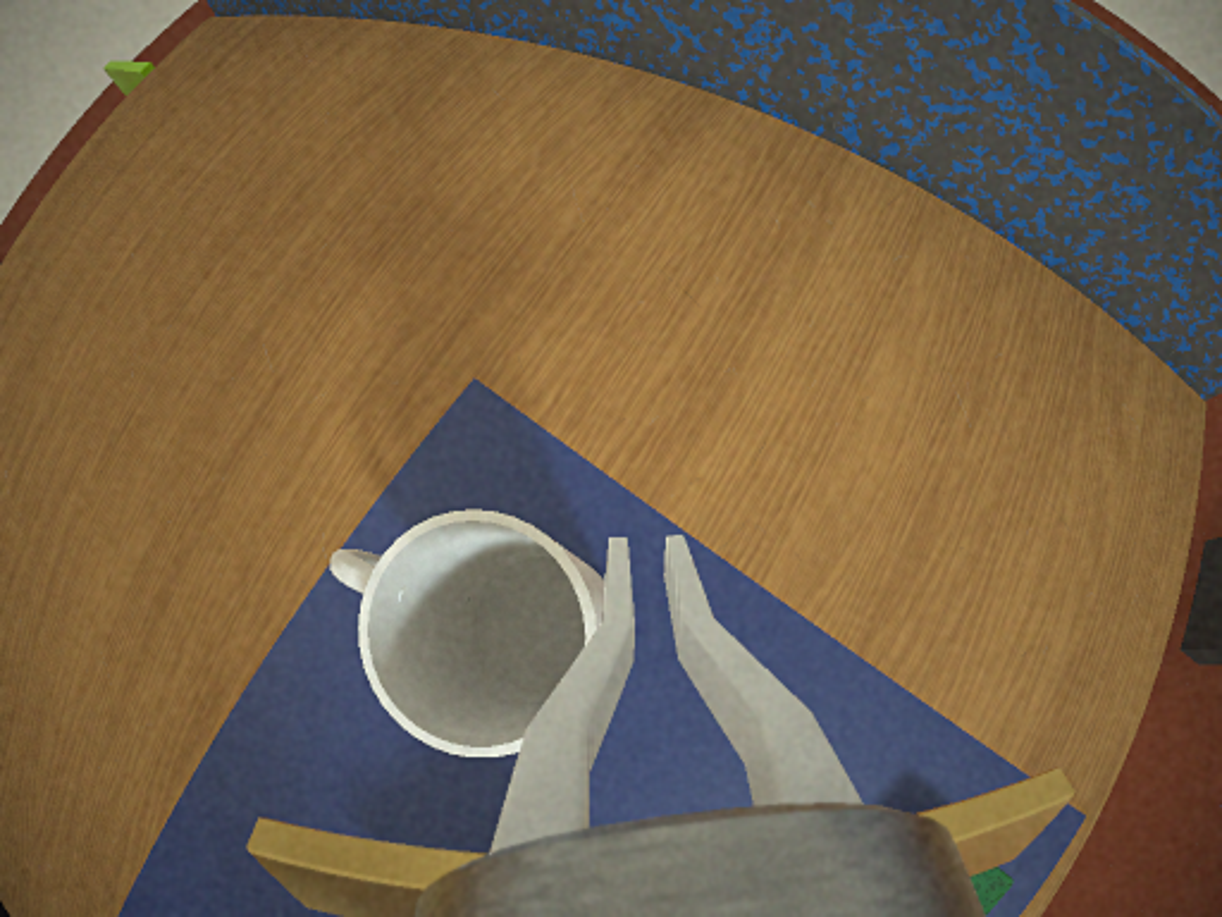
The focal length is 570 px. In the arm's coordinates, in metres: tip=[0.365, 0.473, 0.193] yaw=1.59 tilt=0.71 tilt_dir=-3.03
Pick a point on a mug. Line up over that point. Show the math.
Mug: pixel (471, 626)
Where the gripper would land if it went straight down: (647, 582)
Offset right in the picture ≈ -0.077 m
Offset up in the picture ≈ -0.020 m
Picture right, in the arm's axes = (cos(yaw), sin(yaw)) = (cos(1.59), sin(1.59)) = (-0.019, 1.000)
Picture up, in the arm's axes = (-sin(yaw), cos(yaw)) = (-1.000, -0.019)
Move = offset right × picture right + offset up × picture up = -0.077 × (-0.019, 1.000) + (-0.020) × (-1.000, -0.019) = (0.021, -0.077) m
New position = tip + move = (0.365, 0.473) + (0.021, -0.077) = (0.386, 0.396) m
Length of the move = √(0.021² + (-0.077)²) = 0.080 m
Lined up to begin with (within 0.02 m)? 0.080 ≥ 0.02, so no
